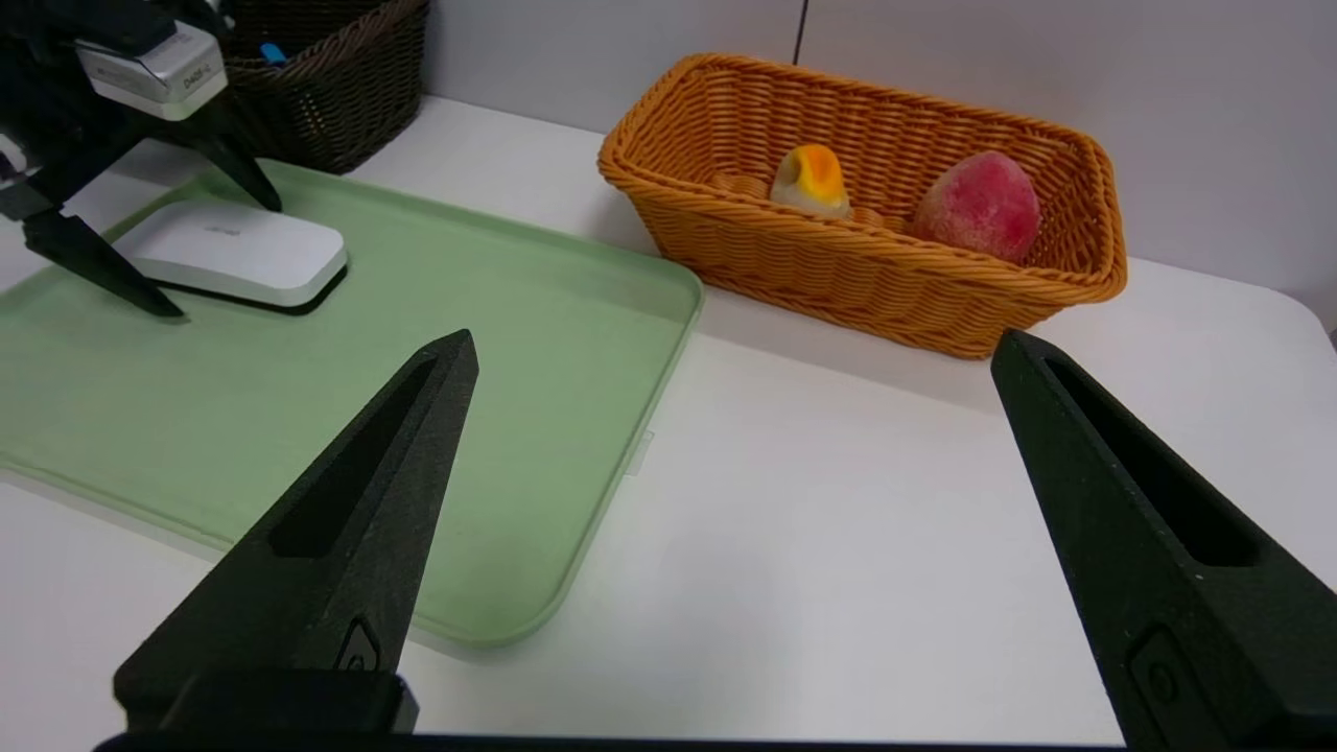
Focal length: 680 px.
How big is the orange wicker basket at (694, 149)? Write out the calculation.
Actual size ≈ 28.9 cm
Edges: (601, 151), (1125, 266)
Apparent size = √((1125 − 601)² + (266 − 151)²) = 536 px
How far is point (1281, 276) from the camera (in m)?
0.486
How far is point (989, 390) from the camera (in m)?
0.402
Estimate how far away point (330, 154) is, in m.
0.495
